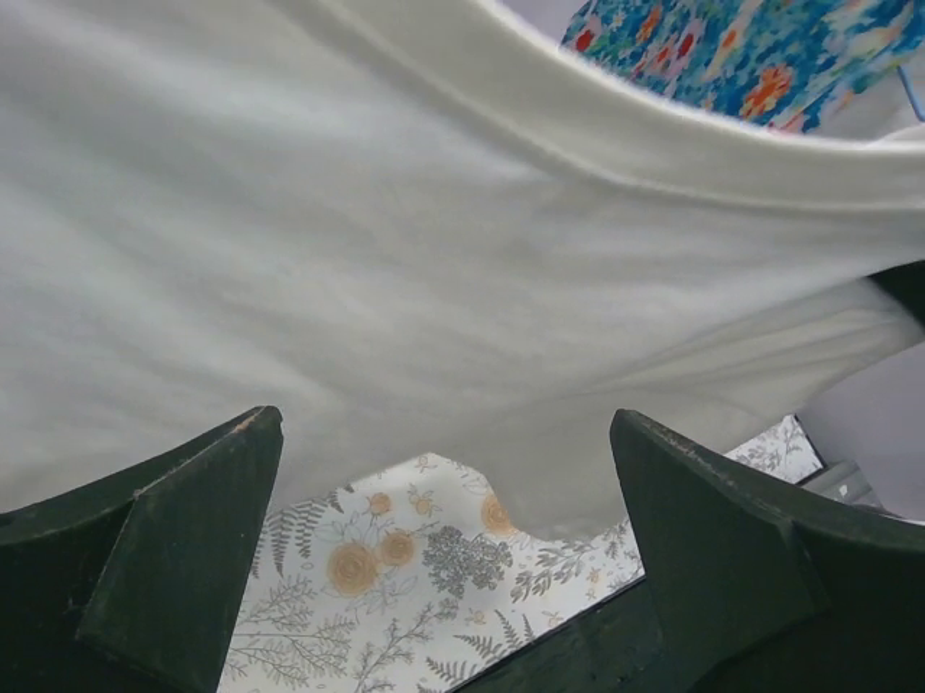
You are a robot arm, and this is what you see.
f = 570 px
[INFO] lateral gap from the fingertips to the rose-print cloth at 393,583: 5 cm to the left
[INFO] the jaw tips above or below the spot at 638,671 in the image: Above
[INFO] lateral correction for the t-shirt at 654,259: Right
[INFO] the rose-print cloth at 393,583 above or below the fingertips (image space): Below
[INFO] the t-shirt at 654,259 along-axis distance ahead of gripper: 5 cm
